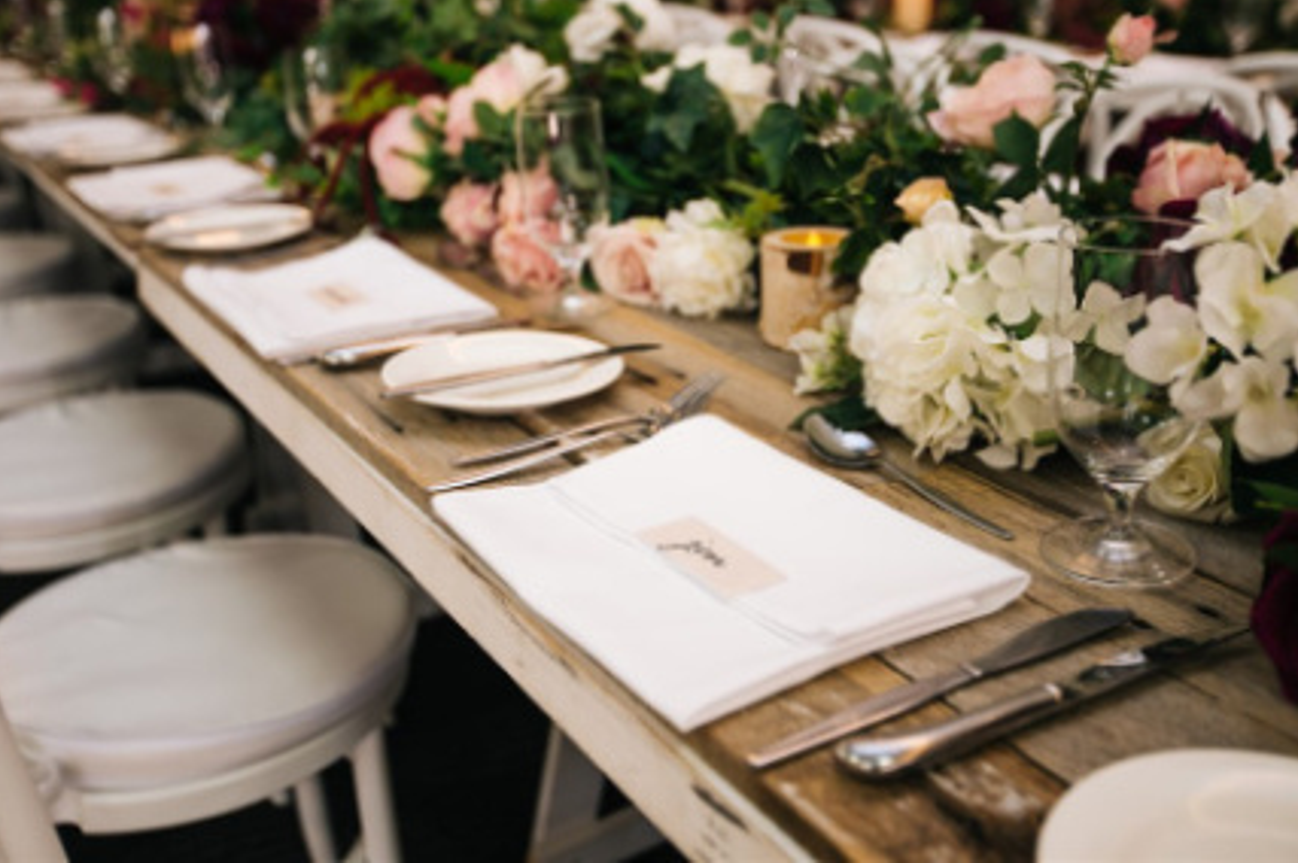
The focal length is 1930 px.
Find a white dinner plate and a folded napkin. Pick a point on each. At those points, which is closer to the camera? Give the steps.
White dinner plate: at (497, 357), depth ≈ 120.3 cm
Folded napkin: at (724, 569), depth ≈ 90.2 cm
Comparison: 90.2 < 120.3
Closer: folded napkin
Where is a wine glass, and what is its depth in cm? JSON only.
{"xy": [1117, 405], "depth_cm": 88.3}
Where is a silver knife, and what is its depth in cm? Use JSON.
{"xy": [1016, 709], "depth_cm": 79.9}
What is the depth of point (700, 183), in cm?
139.1
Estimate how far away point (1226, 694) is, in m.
0.83
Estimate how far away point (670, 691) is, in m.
0.81
